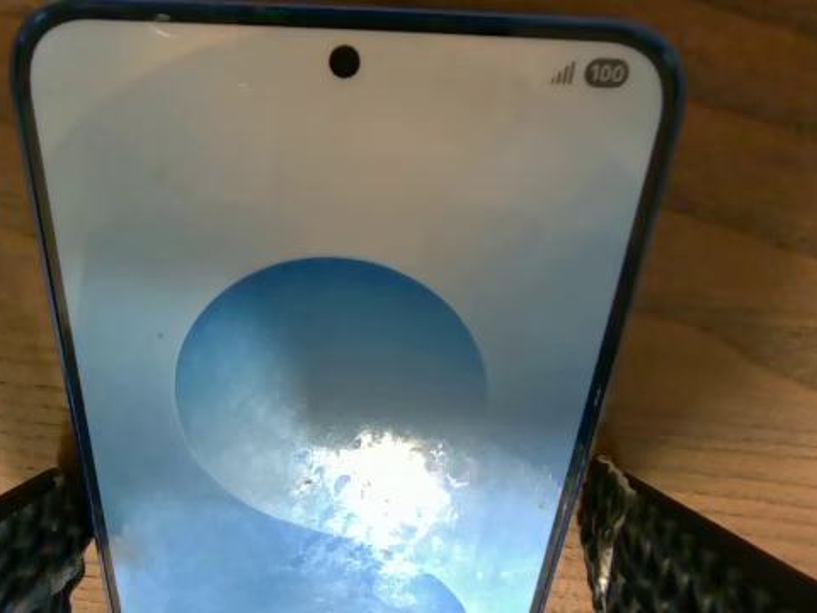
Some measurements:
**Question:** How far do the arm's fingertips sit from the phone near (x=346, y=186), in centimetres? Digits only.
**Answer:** 5.6

